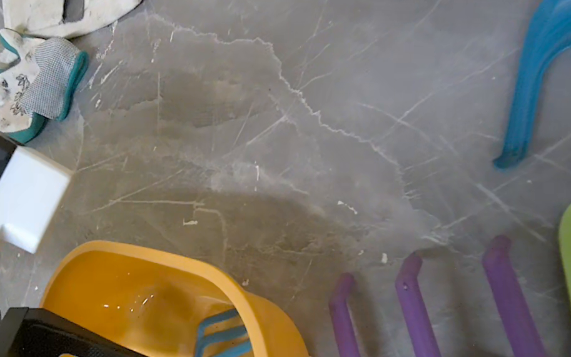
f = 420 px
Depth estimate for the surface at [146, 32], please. about 13.8in
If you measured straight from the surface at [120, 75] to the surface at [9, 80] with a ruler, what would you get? about 6.7in
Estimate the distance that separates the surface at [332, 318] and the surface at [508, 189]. about 3.5in
